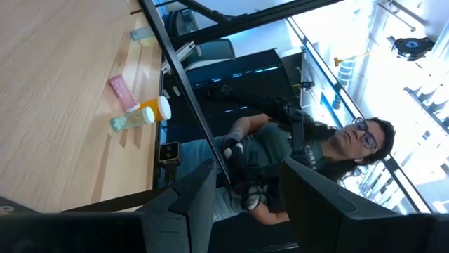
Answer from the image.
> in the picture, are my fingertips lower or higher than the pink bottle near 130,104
lower
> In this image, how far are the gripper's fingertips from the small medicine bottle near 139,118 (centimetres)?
approx. 29.6 centimetres
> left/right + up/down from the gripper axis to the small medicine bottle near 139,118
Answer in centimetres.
left by 15.1 centimetres, down by 5.3 centimetres
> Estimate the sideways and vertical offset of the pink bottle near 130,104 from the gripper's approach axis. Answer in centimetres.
left by 18.5 centimetres, down by 4.3 centimetres
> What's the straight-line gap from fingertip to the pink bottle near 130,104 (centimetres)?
approx. 35.7 centimetres
